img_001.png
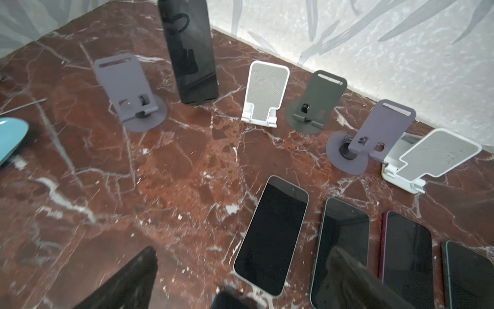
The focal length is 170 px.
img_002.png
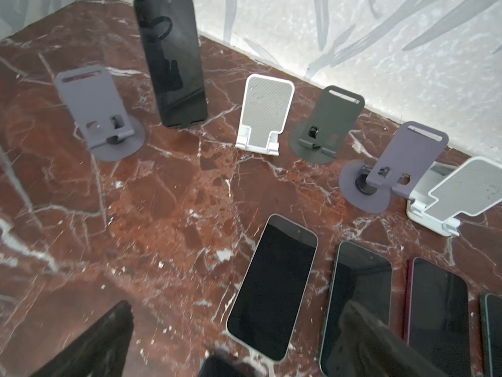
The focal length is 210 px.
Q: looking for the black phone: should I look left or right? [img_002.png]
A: Right.
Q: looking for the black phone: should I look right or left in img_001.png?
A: Right.
